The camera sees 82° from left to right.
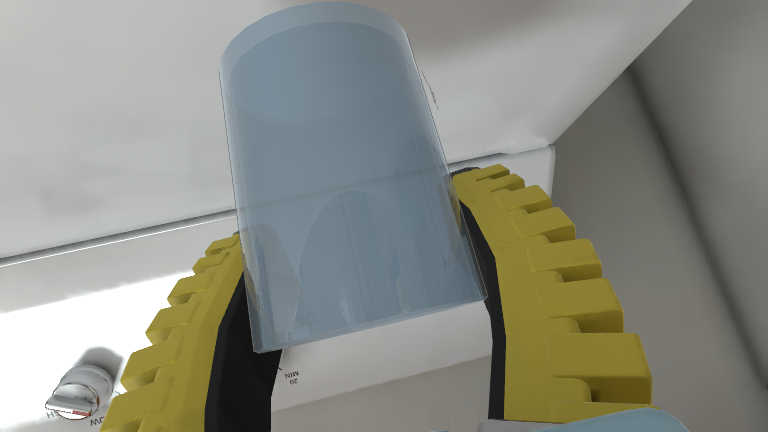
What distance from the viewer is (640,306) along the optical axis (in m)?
0.561

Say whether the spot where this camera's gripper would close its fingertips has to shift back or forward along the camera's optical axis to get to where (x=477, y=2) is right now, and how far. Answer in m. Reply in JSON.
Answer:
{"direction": "forward", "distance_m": 0.036}

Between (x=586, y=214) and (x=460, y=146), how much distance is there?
0.343 metres

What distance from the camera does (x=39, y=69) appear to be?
6.12 inches

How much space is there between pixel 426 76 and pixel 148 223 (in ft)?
0.763

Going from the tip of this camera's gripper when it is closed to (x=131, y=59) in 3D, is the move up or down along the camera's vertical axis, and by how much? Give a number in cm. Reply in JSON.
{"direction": "up", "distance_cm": 6.6}

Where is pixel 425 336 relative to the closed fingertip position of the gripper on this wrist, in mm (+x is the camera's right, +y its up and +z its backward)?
(44, -102, -267)

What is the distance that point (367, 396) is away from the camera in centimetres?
52.0

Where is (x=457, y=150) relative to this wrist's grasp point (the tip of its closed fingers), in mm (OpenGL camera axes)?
(60, 58, -192)

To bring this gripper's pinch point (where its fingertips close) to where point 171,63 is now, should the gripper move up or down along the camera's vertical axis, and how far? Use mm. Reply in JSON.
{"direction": "up", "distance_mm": 67}

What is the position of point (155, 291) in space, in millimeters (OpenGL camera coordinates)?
(-186, -62, -362)

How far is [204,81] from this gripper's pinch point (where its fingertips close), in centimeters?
10.3

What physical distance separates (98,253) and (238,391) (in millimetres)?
303

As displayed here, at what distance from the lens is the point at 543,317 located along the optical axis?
0.244ft

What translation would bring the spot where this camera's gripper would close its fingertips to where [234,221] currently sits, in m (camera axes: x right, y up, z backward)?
(-0.109, 0.004, -0.201)

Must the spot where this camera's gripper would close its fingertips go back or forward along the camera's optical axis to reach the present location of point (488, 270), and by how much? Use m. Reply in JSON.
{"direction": "back", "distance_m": 0.048}

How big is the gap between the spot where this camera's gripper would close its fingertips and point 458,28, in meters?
0.108

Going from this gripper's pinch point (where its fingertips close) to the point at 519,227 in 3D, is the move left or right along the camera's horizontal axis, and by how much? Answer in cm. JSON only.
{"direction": "right", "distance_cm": 3.5}

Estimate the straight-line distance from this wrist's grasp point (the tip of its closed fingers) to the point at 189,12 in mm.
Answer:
96

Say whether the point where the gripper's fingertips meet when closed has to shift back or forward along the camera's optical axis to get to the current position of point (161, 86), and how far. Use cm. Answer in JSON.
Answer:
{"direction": "forward", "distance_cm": 4.0}
